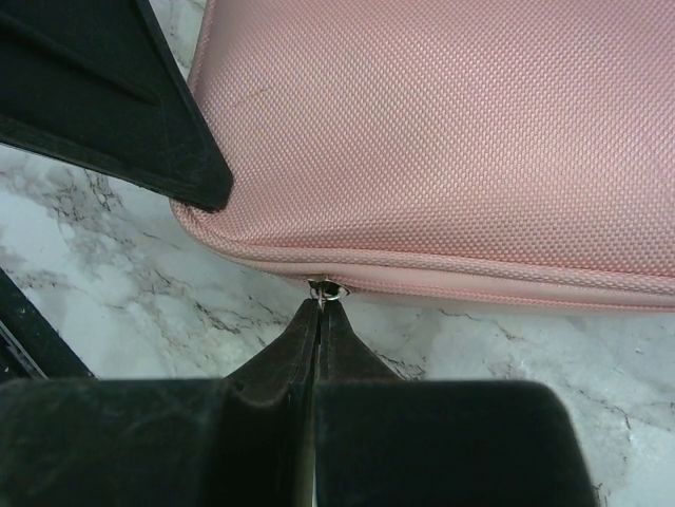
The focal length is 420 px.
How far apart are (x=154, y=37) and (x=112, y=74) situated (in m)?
0.02

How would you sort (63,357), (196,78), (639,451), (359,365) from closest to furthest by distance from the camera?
(359,365) < (196,78) < (639,451) < (63,357)

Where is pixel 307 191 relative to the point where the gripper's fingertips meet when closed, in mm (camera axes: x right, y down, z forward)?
(-4, -39, -23)

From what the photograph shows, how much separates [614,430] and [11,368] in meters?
0.32

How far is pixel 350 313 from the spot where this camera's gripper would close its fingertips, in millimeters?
63

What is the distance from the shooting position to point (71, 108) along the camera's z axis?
10.6 centimetres

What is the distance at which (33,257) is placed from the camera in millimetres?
249

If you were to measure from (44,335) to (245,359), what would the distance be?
12.5 centimetres

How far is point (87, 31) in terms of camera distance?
106 mm

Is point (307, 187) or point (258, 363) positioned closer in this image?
point (258, 363)

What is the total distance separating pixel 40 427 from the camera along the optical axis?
0.03 m

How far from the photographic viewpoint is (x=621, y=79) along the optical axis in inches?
4.63

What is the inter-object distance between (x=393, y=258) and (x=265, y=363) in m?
0.05

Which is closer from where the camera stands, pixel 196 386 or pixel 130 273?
pixel 196 386

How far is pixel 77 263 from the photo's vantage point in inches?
9.58

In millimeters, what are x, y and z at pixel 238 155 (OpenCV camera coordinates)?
(-33, -33, 135)

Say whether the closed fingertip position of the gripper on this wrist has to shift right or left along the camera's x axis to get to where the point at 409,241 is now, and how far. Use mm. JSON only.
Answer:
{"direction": "right", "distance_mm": 26}

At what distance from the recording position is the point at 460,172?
118 mm

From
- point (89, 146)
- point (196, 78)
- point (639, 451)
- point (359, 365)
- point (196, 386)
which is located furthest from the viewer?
point (639, 451)

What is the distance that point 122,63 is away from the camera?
0.369ft

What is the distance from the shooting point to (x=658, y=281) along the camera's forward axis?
4.54 inches

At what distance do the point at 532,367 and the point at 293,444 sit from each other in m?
0.16

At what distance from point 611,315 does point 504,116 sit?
123 millimetres

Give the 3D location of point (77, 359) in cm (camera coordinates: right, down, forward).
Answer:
(-14.8, 5.8, 23.1)

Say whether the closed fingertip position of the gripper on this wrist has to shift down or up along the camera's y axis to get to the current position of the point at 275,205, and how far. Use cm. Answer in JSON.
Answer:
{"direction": "up", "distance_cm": 3.5}

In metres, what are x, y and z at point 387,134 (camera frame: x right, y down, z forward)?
(0.014, -0.036, 0.124)

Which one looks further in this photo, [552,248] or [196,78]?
[196,78]
